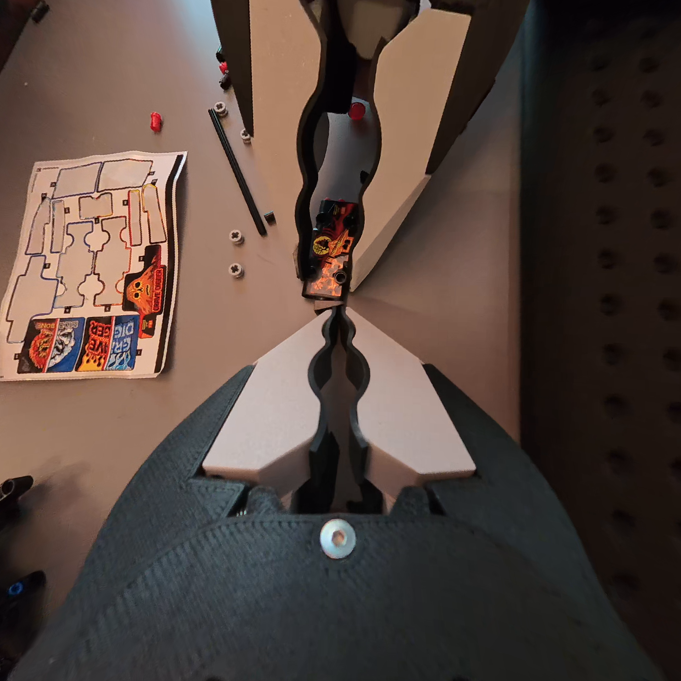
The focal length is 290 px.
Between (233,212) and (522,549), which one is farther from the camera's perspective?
(233,212)

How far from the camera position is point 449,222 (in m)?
0.159

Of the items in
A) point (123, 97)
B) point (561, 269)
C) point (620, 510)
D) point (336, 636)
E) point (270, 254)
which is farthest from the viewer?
point (123, 97)

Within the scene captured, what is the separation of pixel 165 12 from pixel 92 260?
191 millimetres

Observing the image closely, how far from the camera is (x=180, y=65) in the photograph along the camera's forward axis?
195 mm

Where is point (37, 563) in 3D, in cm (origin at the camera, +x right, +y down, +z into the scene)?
(-15.3, 11.2, 14.4)

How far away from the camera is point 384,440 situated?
0.070 m

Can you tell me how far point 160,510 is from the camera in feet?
0.186

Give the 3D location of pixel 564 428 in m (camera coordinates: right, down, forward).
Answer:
(0.095, 0.037, 0.121)

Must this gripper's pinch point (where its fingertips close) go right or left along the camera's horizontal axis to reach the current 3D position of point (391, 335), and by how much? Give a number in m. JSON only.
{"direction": "right", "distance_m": 0.027}

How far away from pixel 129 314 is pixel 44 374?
0.179ft

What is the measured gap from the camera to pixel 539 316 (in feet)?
0.446

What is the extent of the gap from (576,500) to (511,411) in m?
0.040

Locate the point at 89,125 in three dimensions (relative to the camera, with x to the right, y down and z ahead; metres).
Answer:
(-0.169, -0.145, 0.192)

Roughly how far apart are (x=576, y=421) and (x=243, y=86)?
0.602 feet

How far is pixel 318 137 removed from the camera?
0.139 m

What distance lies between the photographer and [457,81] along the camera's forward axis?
3.54 inches

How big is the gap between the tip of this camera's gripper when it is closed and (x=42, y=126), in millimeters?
246

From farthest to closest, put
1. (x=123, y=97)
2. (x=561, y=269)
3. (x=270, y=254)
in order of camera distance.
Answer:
1. (x=123, y=97)
2. (x=270, y=254)
3. (x=561, y=269)

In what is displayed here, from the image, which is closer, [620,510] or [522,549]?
[522,549]

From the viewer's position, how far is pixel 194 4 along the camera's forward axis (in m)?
0.204

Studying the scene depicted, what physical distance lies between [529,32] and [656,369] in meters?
0.200

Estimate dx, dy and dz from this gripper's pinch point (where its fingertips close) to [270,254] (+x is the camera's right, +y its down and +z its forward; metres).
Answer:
(-0.041, -0.034, 0.013)

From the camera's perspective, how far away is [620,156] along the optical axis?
0.446 feet

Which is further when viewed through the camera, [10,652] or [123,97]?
[123,97]

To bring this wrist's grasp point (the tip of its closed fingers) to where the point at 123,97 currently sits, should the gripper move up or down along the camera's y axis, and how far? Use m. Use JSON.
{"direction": "up", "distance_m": 0.150}

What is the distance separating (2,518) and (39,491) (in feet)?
0.049
